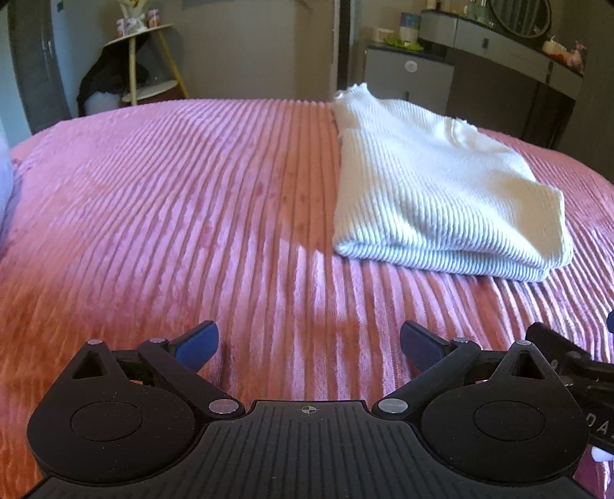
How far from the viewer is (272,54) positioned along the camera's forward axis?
4.595 ft

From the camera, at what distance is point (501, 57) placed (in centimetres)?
82.3

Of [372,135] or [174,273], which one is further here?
[372,135]

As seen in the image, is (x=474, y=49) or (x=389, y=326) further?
(x=474, y=49)

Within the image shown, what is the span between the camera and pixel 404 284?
0.185m

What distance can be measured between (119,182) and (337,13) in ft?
4.230

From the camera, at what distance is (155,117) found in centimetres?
39.9

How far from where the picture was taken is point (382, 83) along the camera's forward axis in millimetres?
1066

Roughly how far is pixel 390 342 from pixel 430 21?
1.442 metres

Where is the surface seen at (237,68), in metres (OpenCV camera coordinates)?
(-0.427, -1.141, 1.480)

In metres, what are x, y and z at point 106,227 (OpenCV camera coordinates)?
(-0.189, -0.025, 0.222)

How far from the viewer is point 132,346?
0.151 metres

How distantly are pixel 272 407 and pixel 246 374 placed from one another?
92 mm

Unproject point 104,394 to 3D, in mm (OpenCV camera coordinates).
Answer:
(-53, 37, 55)

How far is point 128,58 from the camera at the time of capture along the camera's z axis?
1191 mm

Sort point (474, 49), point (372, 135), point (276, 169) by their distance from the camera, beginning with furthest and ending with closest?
point (474, 49)
point (276, 169)
point (372, 135)

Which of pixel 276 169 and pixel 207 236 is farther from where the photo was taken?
pixel 276 169

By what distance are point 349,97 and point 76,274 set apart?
1.168 feet

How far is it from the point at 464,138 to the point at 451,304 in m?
0.229

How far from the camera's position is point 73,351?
0.141 m

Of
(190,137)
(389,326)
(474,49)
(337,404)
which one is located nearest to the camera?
(337,404)

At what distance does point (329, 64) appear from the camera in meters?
1.416

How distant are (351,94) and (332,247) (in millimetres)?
247
